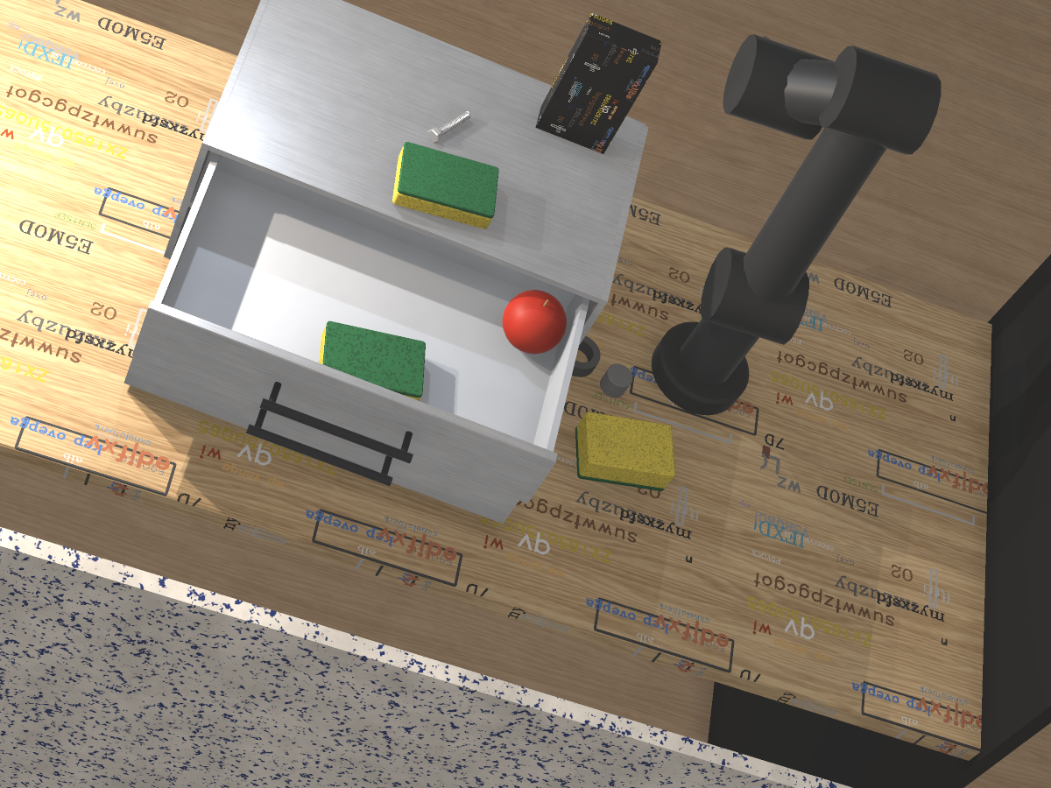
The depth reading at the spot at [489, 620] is 11.3 feet.
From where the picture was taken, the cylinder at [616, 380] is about 8.4 feet away.
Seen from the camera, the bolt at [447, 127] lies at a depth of 7.9 feet.
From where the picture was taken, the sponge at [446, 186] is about 7.7 feet away.
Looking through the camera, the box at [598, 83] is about 7.9 feet away.
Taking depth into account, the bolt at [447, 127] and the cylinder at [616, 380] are 1.3 feet apart.
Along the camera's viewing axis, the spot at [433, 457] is 7.5 feet out.
